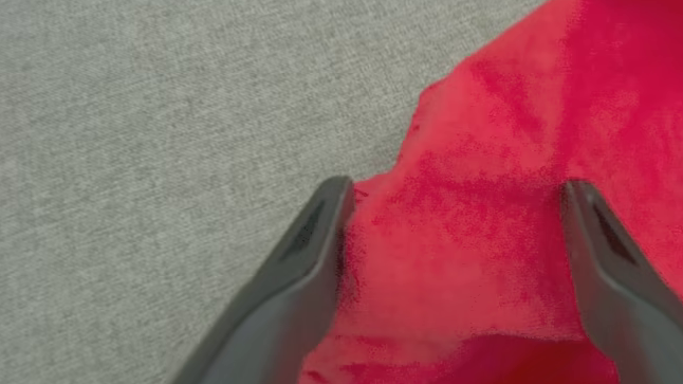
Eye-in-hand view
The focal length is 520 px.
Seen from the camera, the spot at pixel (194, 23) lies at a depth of 7.0 in.
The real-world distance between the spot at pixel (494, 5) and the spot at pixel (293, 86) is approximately 2.8 in.
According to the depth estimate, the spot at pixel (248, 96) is 6.5 in from the camera.
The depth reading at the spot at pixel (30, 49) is 7.2 in.
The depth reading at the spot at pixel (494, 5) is 6.5 in.
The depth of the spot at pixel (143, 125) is 6.5 in.
